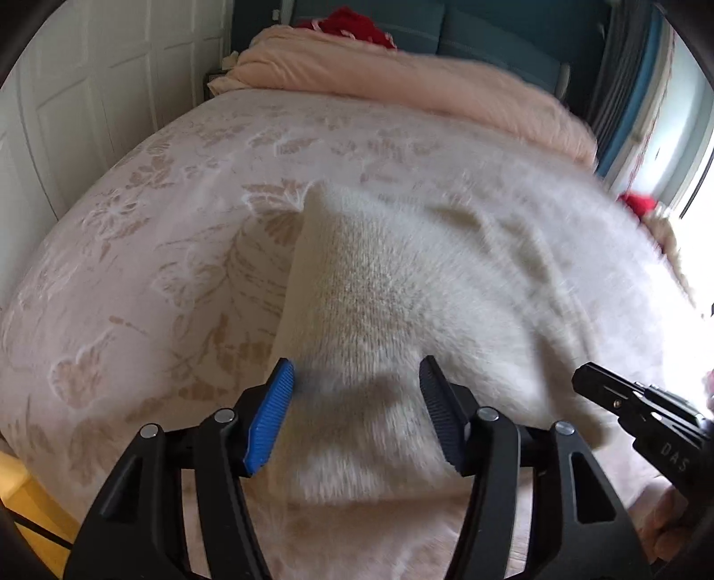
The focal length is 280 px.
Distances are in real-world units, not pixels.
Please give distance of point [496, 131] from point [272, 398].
~113.6 centimeters

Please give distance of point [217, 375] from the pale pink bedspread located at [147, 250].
~17.1 centimeters

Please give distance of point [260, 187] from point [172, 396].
~27.0 centimeters

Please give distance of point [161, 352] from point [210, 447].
~16.3 centimeters

